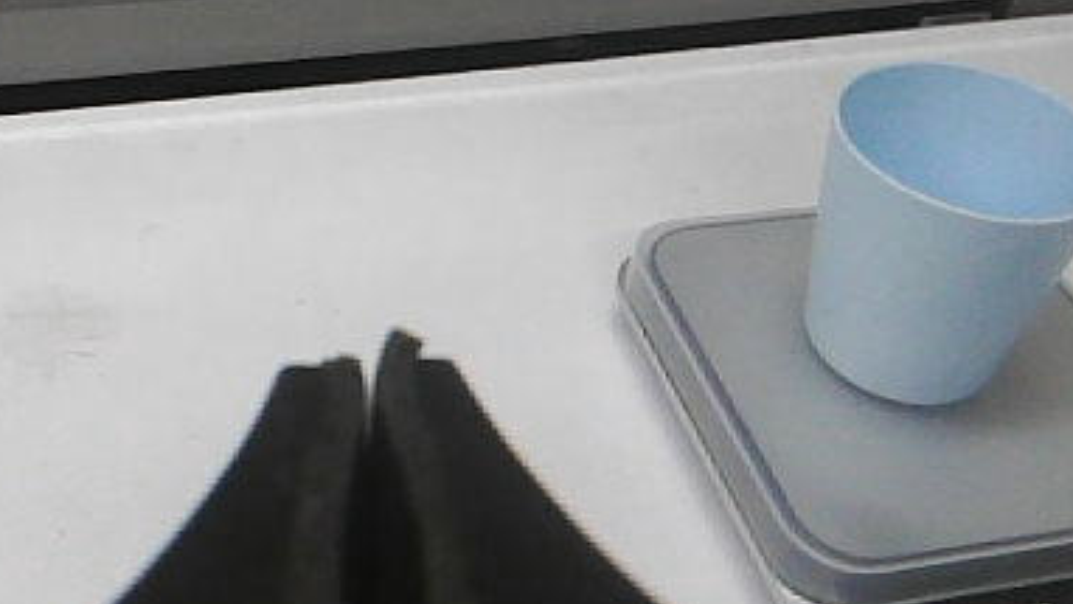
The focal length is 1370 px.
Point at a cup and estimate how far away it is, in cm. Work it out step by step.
Pixel: (939, 316)
Edge pixels: (918, 403), (991, 74)
Apparent span = sqrt((991 - 918)^2 + (403 - 74)^2) = 337 px
True span: about 9.9 cm
Depth = focal length * true span / apparent span = 1370 * 9.9 / 337 = 40.2 cm
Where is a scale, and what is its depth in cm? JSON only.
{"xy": [1015, 582], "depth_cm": 38.7}
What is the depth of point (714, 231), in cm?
48.6
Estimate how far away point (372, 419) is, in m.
0.128
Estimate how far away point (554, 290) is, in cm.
50.7
